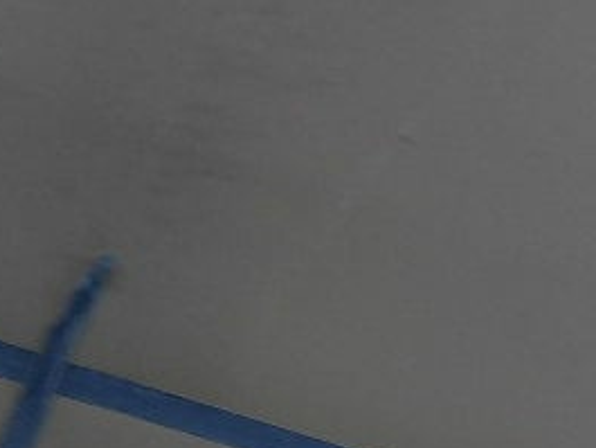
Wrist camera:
Q1. I'd like the distance from the camera to pixel (48, 302). Use centimeters.
A1. 32.2 centimeters.

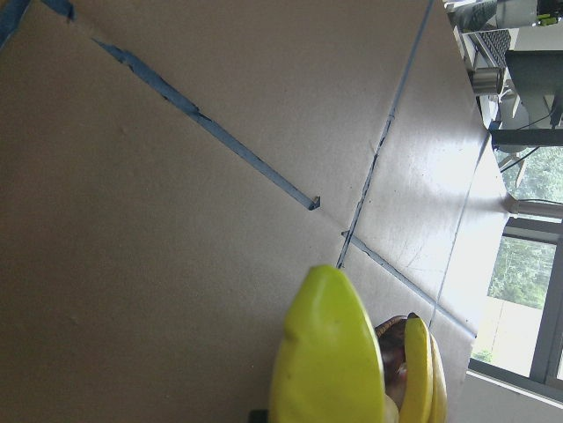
Q2. I'd like the distance from the camera to pixel (237, 295). Use centimeters.
A2. 36.9 centimeters.

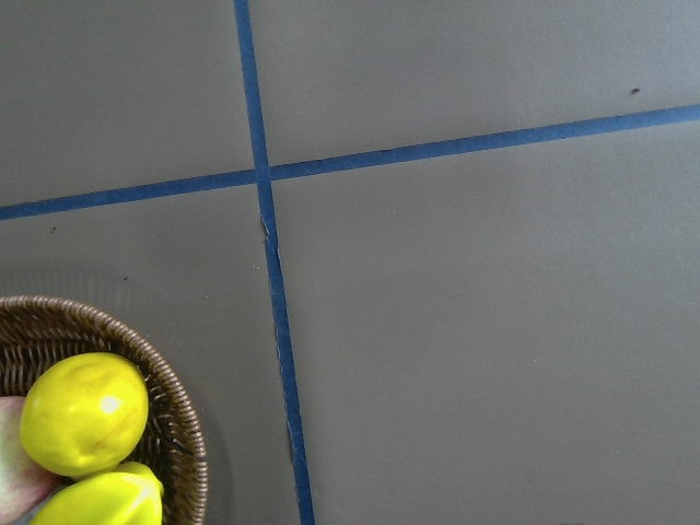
Q3. I'd like the distance from the camera to pixel (570, 65). Use centimeters.
A3. 34.1 centimeters.

